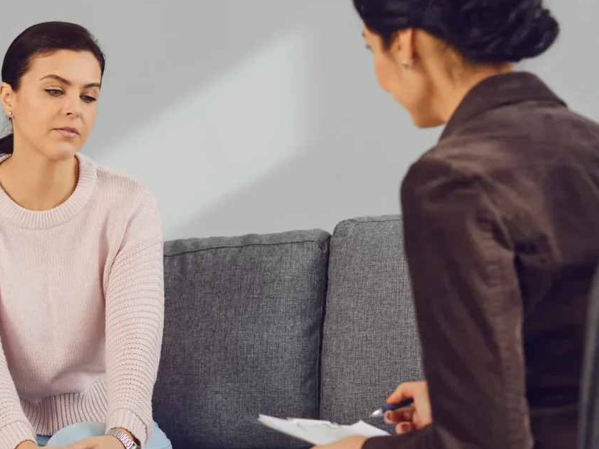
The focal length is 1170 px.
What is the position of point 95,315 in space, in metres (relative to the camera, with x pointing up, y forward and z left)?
(-0.16, 2.05, 0.36)

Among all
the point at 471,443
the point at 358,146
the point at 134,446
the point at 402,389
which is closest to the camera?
the point at 471,443

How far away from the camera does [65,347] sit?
6.61 feet

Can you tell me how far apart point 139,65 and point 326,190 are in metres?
0.59

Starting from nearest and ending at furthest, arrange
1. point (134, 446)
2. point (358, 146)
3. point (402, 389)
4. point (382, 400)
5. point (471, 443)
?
1. point (471, 443)
2. point (402, 389)
3. point (134, 446)
4. point (382, 400)
5. point (358, 146)

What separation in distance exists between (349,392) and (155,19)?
124cm

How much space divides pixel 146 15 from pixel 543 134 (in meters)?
2.09

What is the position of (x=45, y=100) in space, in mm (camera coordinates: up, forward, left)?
(212, 1968, 434)

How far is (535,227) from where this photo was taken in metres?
1.02

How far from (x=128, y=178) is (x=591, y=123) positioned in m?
1.14

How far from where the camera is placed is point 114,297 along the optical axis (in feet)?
6.58

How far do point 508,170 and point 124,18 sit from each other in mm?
2151

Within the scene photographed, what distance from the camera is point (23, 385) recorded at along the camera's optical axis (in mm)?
2030

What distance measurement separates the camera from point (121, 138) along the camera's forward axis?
3040 mm

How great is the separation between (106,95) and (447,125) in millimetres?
1982

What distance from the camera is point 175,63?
3015 millimetres

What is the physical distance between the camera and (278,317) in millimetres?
2333

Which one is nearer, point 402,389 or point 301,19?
point 402,389

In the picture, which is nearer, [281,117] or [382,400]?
[382,400]

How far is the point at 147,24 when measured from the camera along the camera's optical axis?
302 cm

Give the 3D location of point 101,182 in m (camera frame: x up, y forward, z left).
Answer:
(0.08, 2.09, 0.36)

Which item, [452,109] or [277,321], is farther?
[277,321]

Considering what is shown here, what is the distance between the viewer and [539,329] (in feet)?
3.45
